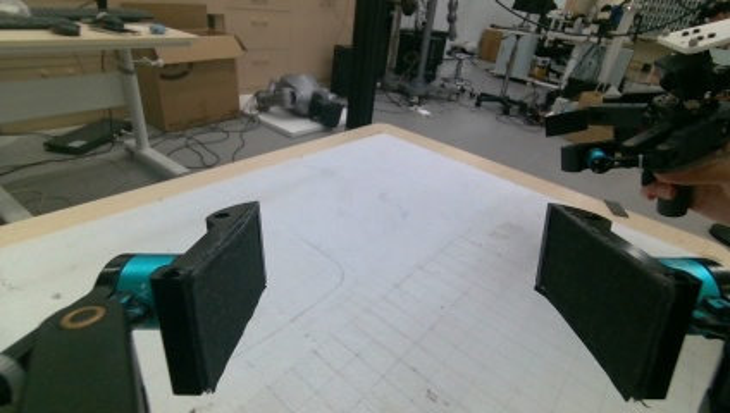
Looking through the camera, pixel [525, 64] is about 371.5 centimeters away.
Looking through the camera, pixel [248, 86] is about 277.6 centimeters away.
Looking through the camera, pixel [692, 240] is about 47.1 centimeters away.
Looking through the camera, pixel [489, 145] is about 258.6 centimeters away.
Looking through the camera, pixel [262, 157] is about 56.4 centimeters away.
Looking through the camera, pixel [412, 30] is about 362.3 centimeters away.
